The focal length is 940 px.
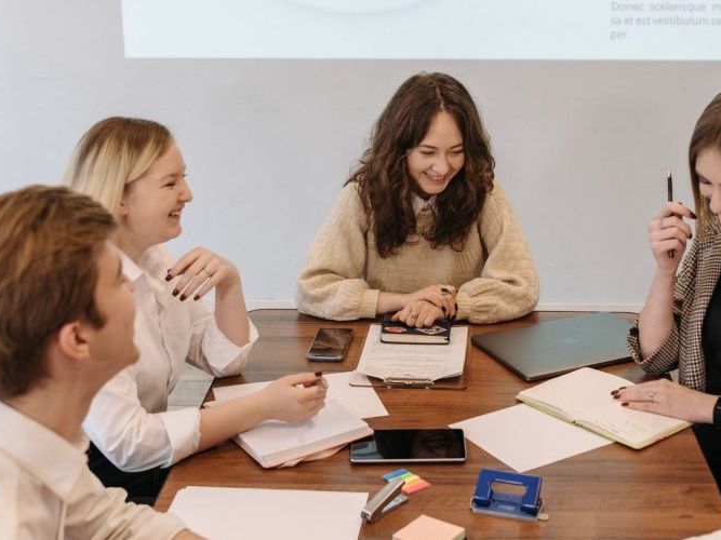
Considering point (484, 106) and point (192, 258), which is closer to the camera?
point (192, 258)

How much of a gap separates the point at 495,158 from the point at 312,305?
171 centimetres

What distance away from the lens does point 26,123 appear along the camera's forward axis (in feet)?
12.6

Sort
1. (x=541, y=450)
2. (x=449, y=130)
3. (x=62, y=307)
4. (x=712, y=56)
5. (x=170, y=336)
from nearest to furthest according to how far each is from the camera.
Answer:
1. (x=62, y=307)
2. (x=541, y=450)
3. (x=170, y=336)
4. (x=449, y=130)
5. (x=712, y=56)

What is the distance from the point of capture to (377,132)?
227cm

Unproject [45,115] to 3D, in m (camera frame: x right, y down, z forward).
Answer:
(-1.23, -0.61, 3.80)

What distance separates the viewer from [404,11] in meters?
3.47

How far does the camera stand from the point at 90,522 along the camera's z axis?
4.11 feet

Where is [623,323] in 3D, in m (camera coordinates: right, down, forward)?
(0.56, 0.12, 1.99)

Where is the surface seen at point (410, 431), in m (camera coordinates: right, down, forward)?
(0.08, 0.26, 1.52)

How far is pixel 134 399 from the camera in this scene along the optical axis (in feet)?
5.07

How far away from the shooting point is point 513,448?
147 centimetres

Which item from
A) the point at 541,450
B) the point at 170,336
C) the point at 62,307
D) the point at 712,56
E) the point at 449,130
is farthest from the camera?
the point at 712,56

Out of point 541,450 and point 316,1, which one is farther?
point 316,1

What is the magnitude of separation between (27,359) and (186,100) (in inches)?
109

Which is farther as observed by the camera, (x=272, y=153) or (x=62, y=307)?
(x=272, y=153)

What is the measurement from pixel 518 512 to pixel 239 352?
0.73 m

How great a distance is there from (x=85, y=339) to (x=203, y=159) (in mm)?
2747

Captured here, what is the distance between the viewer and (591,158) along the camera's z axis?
3.58 metres

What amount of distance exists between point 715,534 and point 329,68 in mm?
2698

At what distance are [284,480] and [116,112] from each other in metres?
2.65

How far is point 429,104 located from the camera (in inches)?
85.6

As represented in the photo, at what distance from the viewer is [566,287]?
3.76 meters
